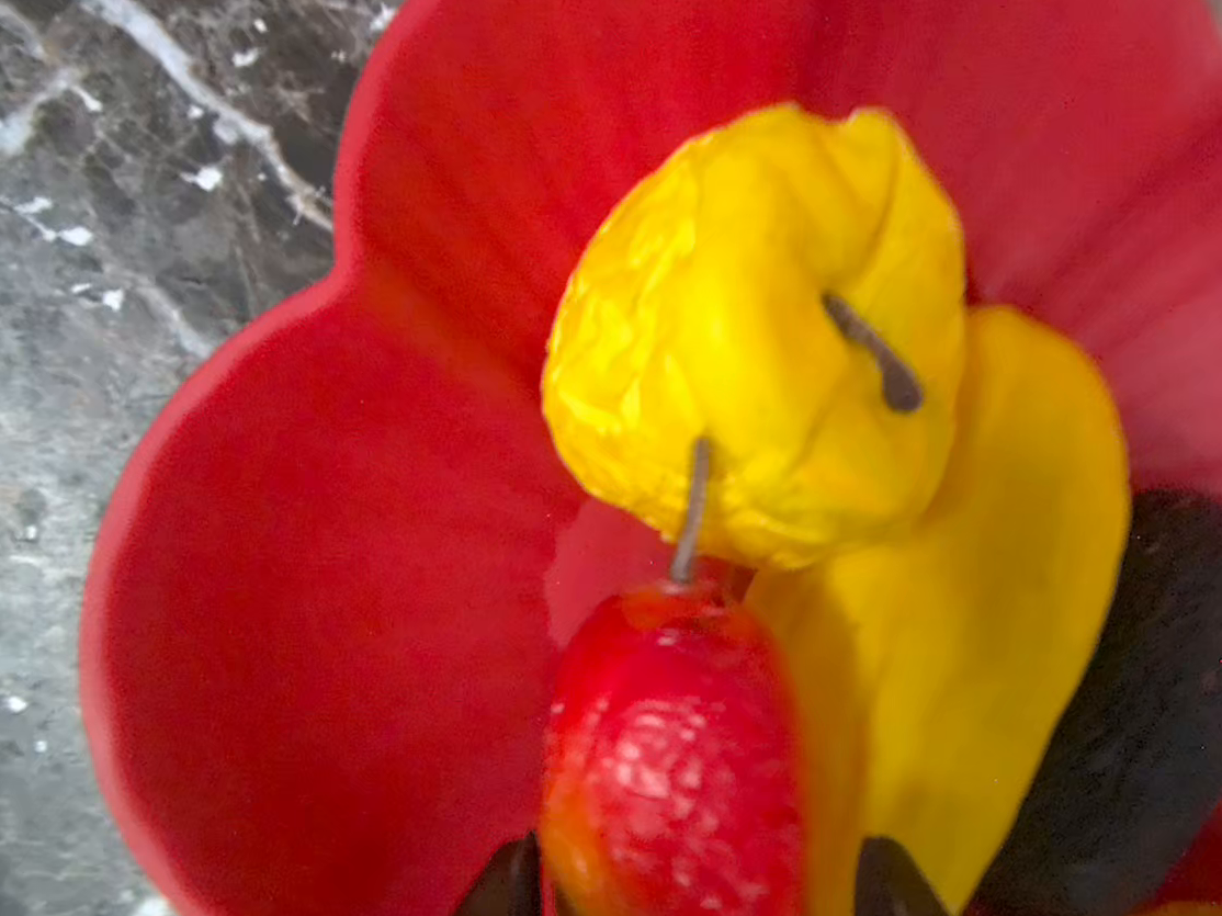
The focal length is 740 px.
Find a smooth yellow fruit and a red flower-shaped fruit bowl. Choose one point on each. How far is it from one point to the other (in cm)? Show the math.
Smooth yellow fruit: at (937, 633), depth ≈ 11.6 cm
Red flower-shaped fruit bowl: at (360, 555), depth ≈ 11.8 cm
Difference across the image ≈ 9.2 cm
Depth difference = 11.8 - 11.6 = 0.2 cm
Total distance = √(difference across the image² + depth difference²) = √(9.2² + 0.2²) = 9.2 cm
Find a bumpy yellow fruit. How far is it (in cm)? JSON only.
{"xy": [791, 207], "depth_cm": 9.6}
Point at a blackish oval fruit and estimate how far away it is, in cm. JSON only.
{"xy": [1178, 692], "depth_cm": 13.7}
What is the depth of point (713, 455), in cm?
9.6
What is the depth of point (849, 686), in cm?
11.2
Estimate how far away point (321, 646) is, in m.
0.12
